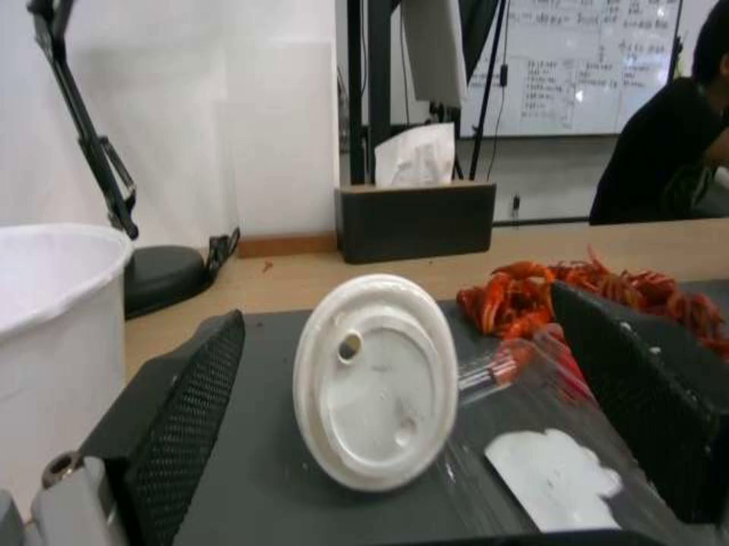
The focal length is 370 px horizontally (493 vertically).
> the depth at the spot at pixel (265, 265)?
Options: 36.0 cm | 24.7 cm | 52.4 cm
52.4 cm
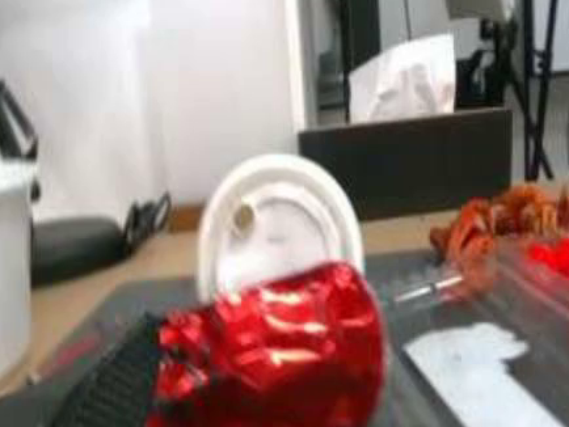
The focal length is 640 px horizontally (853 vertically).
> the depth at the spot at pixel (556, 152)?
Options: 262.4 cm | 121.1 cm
262.4 cm
